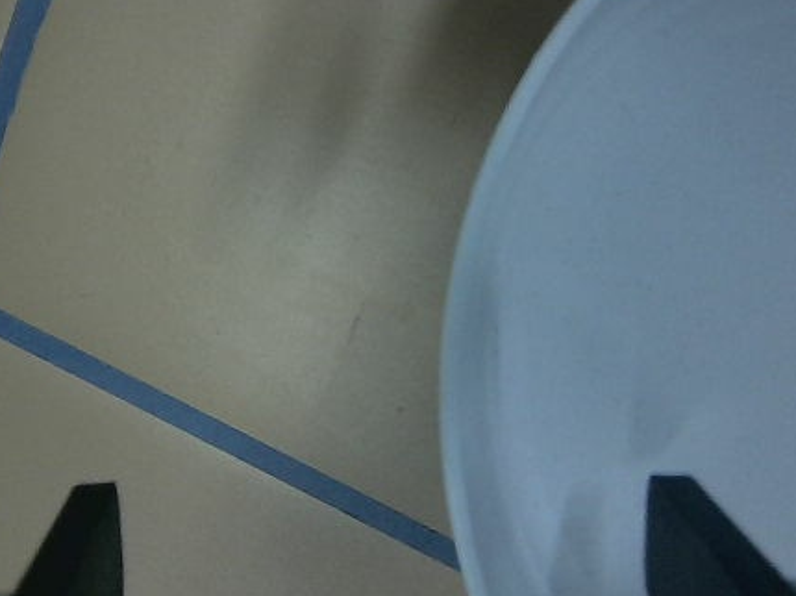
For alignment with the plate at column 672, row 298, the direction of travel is right.
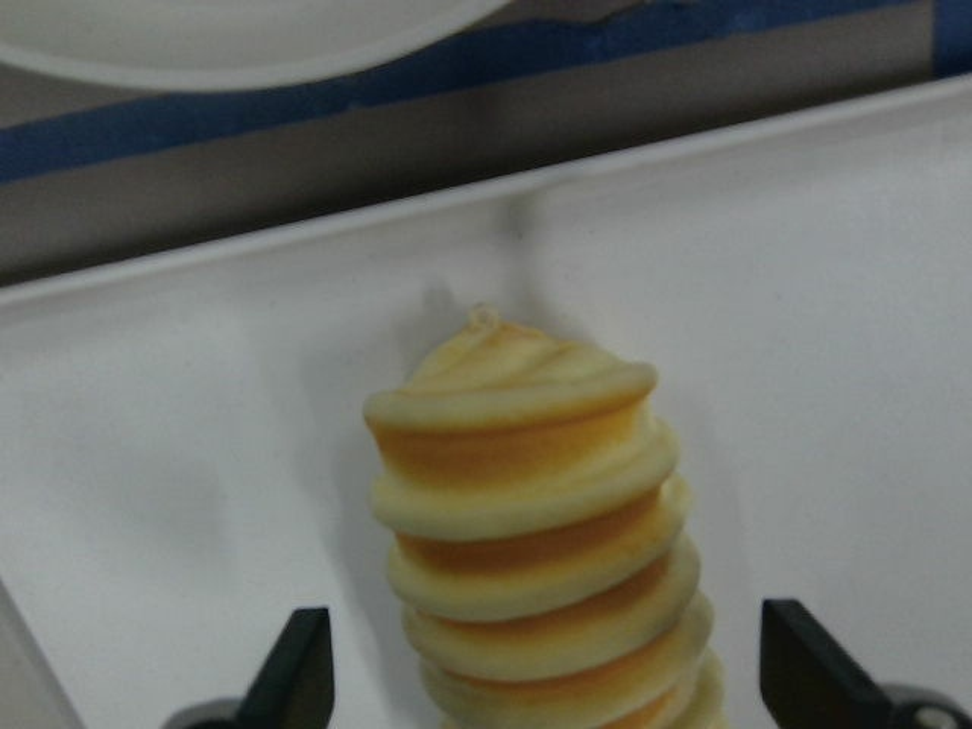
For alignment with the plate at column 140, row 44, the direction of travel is left.
